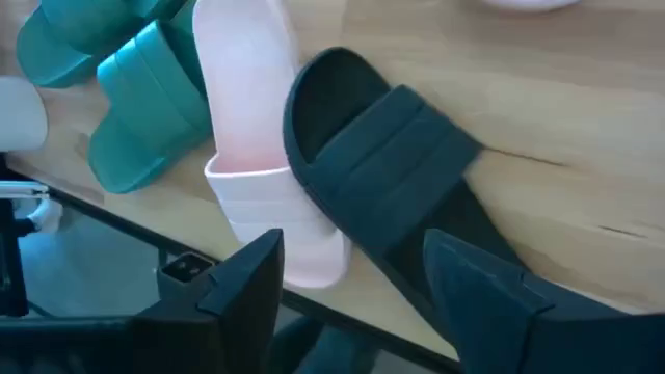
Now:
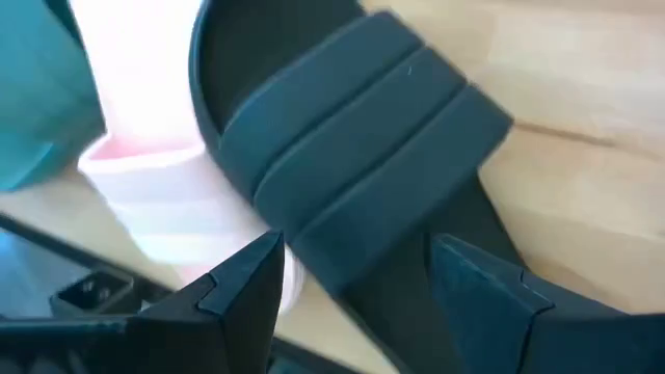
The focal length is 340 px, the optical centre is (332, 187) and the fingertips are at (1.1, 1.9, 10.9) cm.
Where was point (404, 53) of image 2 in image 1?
[415, 111]
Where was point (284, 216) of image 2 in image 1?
[347, 215]
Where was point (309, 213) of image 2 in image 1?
[362, 212]
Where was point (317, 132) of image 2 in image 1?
[366, 163]
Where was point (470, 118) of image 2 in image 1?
[455, 148]
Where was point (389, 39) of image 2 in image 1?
[406, 102]
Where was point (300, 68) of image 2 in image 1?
[357, 124]
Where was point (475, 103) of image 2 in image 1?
[459, 138]
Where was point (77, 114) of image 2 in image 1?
[186, 138]
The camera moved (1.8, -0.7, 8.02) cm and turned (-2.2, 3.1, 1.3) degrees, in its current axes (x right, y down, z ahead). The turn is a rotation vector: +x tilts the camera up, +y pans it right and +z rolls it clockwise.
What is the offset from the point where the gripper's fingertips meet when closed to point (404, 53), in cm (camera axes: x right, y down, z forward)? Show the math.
In image 1: (415, 111)
Lens distortion: small
Without the rotation = (415, 111) rotated by (2.2, -3.1, -1.3) degrees = (395, 96)
Shift in y = 96 - 53 = 43 px
Pixels from centre = 96 - 187 = -91 px
Depth = (focal length * move down - pixels from centre * move ahead) / shift = (340 * (-0.7) - (-91) * 8.02) / 43 = (-238 - (-729.82)) / 43 = 491.82 / 43 = 11.4 cm
Right of the camera = (x - centre x) * depth / focal length = (404 - 332) * 11.4 / 340 = 2.4 cm
Down from the camera = (y - centre y) * depth / focal length = (53 - 187) * 11.4 / 340 = -4.5 cm
From the fingertips = (right, down, depth) - fingertips = (2.4, -4.5, 11.4) - (1.1, 1.9, 10.9) = (1.3, -6.4, 0.5) cm
Between the fingers? no
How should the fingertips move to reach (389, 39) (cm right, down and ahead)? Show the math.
In image 1: (406, 102)
Lens distortion: small
Without the rotation = (406, 102) rotated by (2.2, -3.1, -1.3) degrees = (386, 87)
Shift in y = 87 - 39 = 48 px
Pixels from centre = 87 - 187 = -100 px
Depth = (focal length * move down - pixels from centre * move ahead) / shift = (340 * (-0.7) - (-100) * 8.02) / 48 = (-238 - (-802)) / 48 = 564 / 48 = 11.8 cm
Right of the camera = (x - centre x) * depth / focal length = (389 - 332) * 11.8 / 340 = 2.0 cm
Down from the camera = (y - centre y) * depth / focal length = (39 - 187) * 11.8 / 340 = -5.1 cm
From the fingertips = (right, down, depth) - fingertips = (2.0, -5.1, 11.8) - (1.1, 1.9, 10.9) = (0.9, -7.0, 0.9) cm
Between the fingers? no
